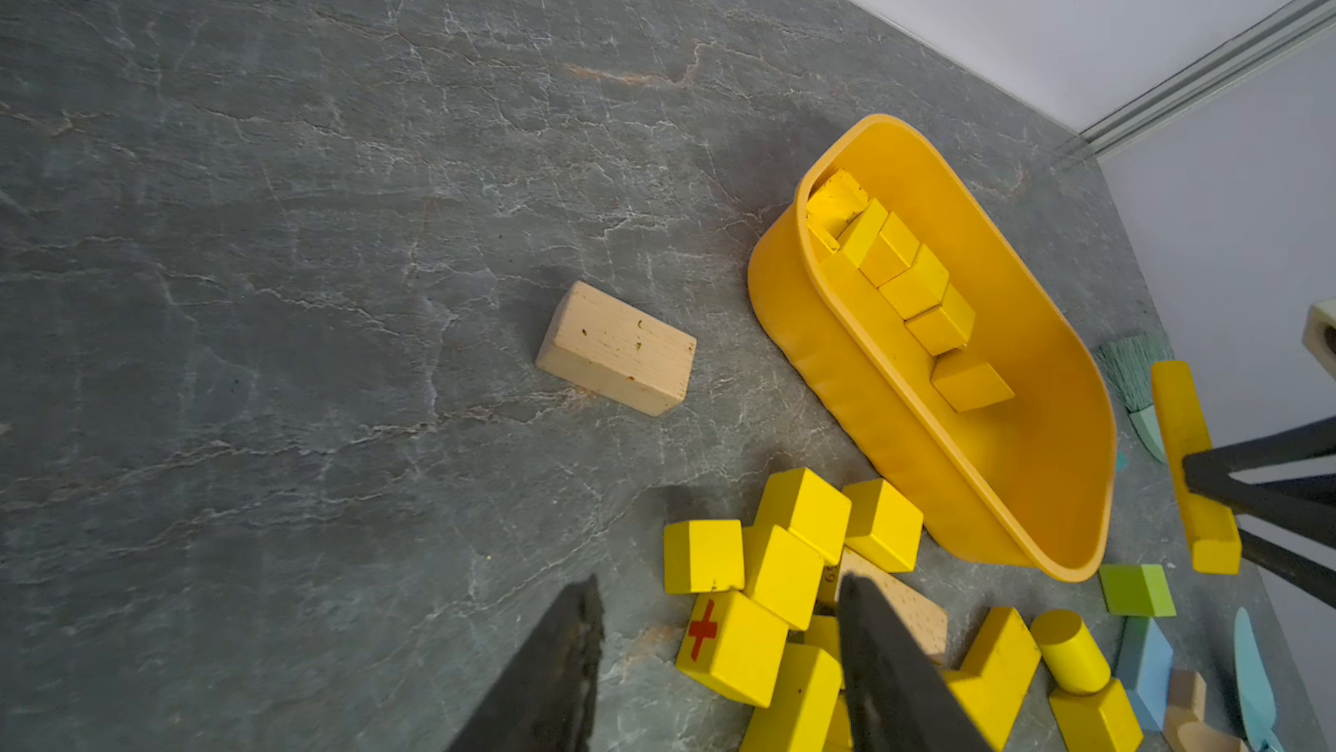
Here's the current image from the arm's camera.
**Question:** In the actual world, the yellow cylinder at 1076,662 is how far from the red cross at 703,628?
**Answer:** 9.4 inches or so.

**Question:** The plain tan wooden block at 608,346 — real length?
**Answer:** Somewhere around 2.4 inches.

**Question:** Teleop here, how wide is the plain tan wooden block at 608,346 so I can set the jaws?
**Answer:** I'd estimate 1.5 inches.

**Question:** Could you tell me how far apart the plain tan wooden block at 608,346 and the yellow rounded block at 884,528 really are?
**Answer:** Estimated: 6.2 inches.

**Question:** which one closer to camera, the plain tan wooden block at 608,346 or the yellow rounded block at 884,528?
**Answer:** The plain tan wooden block, I think.

